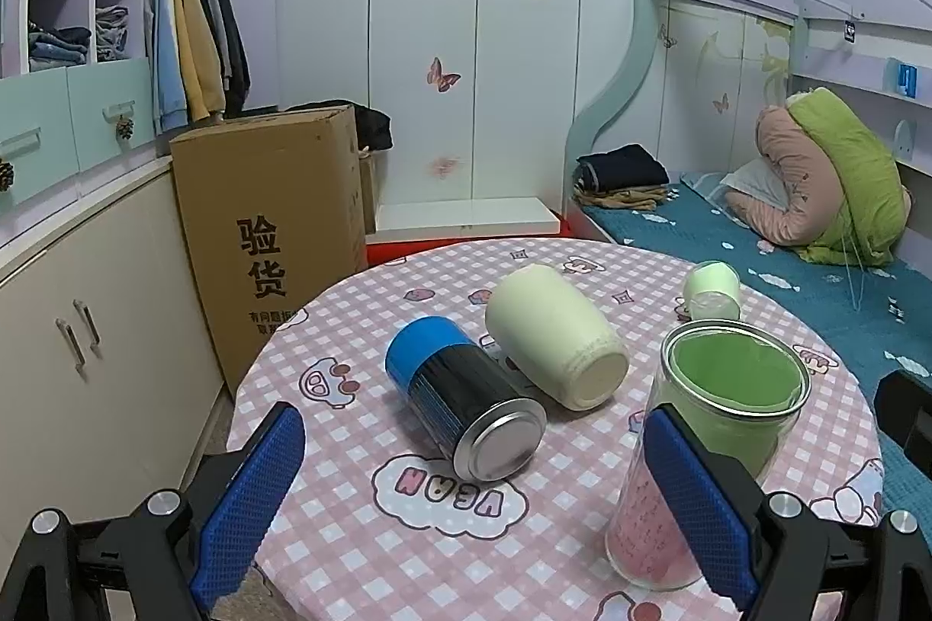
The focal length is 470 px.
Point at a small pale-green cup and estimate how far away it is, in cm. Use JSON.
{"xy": [711, 289], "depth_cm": 40.7}
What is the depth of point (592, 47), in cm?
163.9
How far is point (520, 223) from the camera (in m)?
1.61
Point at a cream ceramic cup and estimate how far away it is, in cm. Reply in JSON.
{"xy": [555, 339], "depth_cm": 32.0}
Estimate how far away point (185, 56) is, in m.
1.01
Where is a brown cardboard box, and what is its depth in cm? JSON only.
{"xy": [277, 236], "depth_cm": 109.5}
